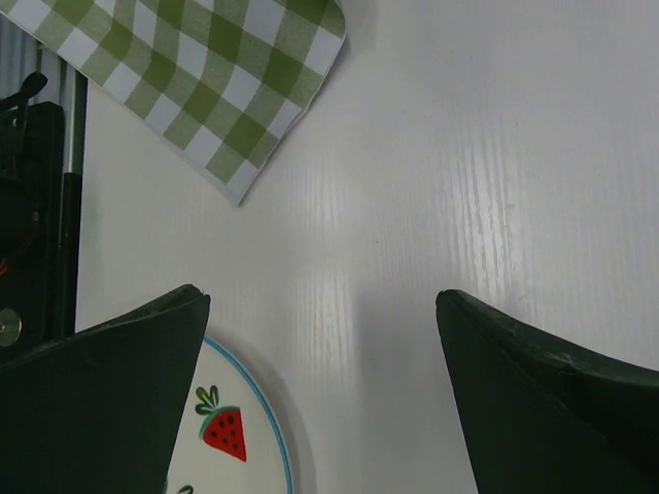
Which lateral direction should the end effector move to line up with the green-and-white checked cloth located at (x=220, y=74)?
left
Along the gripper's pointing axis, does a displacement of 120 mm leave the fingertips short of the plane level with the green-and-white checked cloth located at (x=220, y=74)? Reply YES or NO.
YES
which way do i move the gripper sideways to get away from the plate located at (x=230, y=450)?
right
